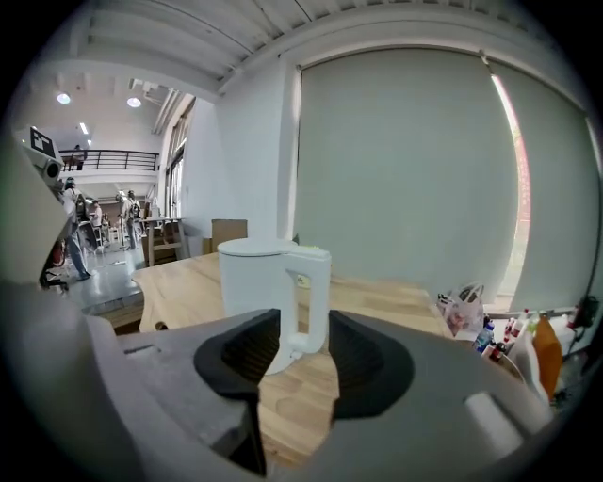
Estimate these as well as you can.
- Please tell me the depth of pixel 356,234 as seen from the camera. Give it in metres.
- It's about 0.957 m away.
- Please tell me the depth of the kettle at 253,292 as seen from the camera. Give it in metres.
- It's about 0.185 m away.
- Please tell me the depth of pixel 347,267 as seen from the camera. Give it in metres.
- It's about 1.021 m away.
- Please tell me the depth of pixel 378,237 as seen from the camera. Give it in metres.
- It's about 0.887 m away.
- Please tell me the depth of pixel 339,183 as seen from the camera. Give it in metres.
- It's about 0.964 m away.
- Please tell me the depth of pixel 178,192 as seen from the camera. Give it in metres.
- It's about 3.065 m away.
